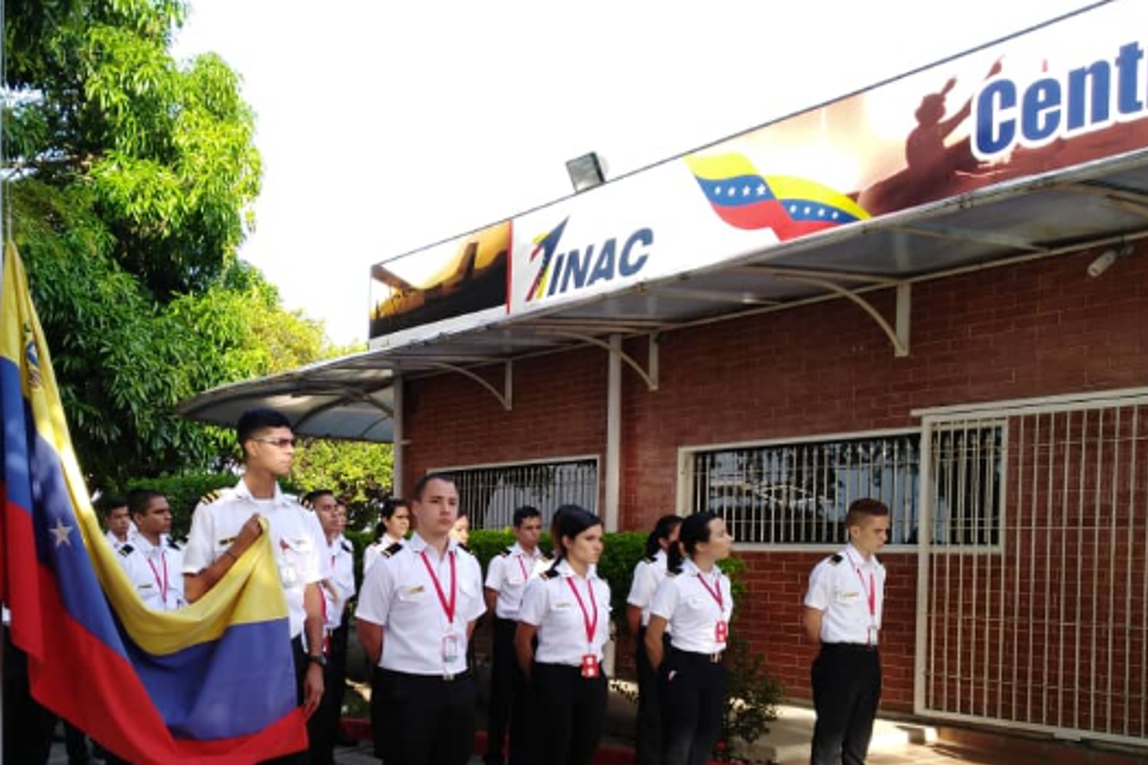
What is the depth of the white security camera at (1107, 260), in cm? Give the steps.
Opposite edges: (1087, 275), (1131, 241)
True size: about 37.4 cm
Size in the image = sqrt((1131 - 1087)^2 + (275 - 241)^2) = 56 px
Focal length: about 1180 px
Depth = focal length * true size / size in the image = 1180 * 37.4 / 56 = 788.1 cm
